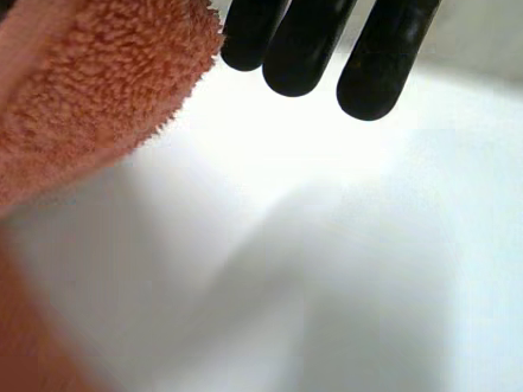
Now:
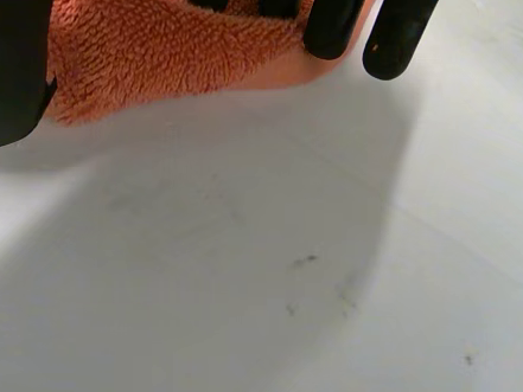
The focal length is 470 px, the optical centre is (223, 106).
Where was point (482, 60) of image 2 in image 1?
out of view
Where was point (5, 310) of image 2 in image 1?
out of view
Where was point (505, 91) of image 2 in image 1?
out of view
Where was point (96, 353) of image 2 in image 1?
out of view
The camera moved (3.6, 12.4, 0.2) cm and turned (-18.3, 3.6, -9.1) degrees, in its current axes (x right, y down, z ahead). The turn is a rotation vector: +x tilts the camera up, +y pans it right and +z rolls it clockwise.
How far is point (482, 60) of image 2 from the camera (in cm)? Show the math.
Match in image 1: out of view, so can't triangulate
Depth by eye: about 20.7 cm
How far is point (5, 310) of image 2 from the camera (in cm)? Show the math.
Match in image 1: out of view, so can't triangulate
Depth by eye: about 8.4 cm
